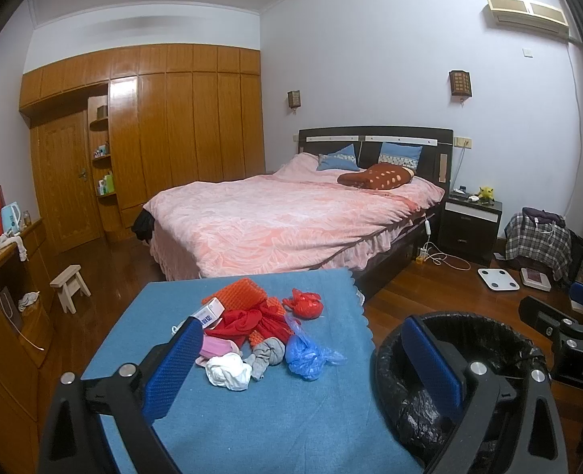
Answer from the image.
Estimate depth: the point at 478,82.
51.9 in.
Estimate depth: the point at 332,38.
86.6 in.
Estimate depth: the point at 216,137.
123.6 in.
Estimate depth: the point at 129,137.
92.2 in.
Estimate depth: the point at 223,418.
10.8 in.
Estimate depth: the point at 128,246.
94.8 in.
